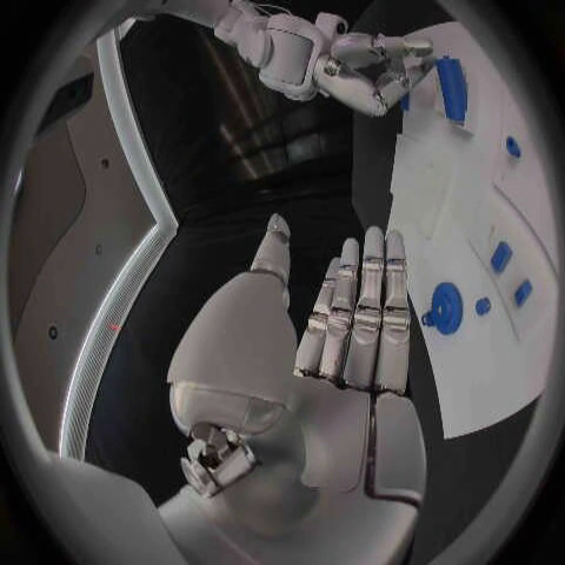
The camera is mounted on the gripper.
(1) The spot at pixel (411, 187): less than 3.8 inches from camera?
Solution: Nope
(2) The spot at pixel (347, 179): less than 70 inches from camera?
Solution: Yep
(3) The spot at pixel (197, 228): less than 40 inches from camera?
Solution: Nope
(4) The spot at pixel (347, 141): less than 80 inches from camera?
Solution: Yep
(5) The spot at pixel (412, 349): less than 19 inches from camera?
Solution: Yep
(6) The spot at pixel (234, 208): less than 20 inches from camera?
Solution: Nope
